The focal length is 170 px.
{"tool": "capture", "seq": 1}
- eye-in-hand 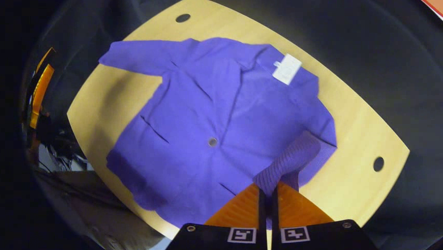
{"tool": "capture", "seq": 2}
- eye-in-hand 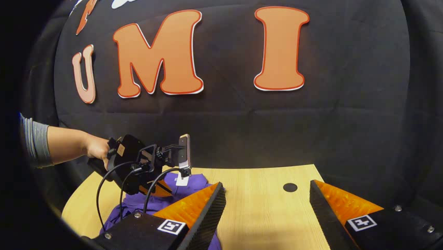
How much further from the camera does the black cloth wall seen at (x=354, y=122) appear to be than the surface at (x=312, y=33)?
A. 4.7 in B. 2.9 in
A. 4.7 in
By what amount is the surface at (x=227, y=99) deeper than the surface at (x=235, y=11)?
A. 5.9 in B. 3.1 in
A. 5.9 in
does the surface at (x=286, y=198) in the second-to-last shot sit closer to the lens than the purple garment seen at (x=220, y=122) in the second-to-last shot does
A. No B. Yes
B. Yes
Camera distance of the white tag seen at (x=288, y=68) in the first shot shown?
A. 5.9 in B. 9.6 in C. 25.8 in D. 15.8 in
D. 15.8 in
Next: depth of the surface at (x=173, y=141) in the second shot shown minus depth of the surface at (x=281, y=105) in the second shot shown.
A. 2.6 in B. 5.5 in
B. 5.5 in
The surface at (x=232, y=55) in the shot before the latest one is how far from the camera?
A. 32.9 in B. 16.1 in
B. 16.1 in
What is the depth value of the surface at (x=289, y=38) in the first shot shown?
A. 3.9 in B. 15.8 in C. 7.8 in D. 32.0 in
B. 15.8 in
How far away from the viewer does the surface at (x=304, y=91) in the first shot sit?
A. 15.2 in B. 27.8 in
A. 15.2 in
